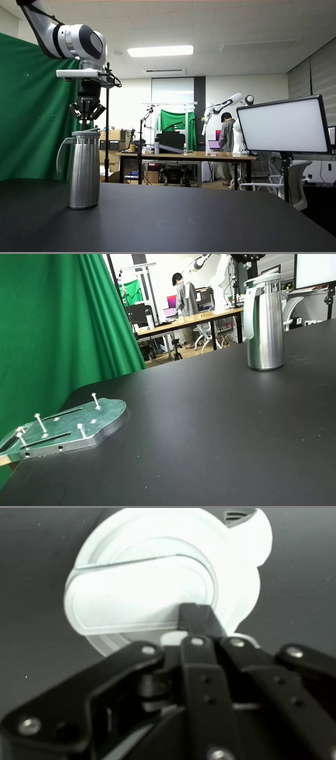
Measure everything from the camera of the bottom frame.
The long oval button @ (132, 593) has a width of 3 cm.
The long oval button @ (132, 593) has a depth from the camera of 17 cm.
At full length, the long oval button @ (132, 593) measures close to 7 cm.
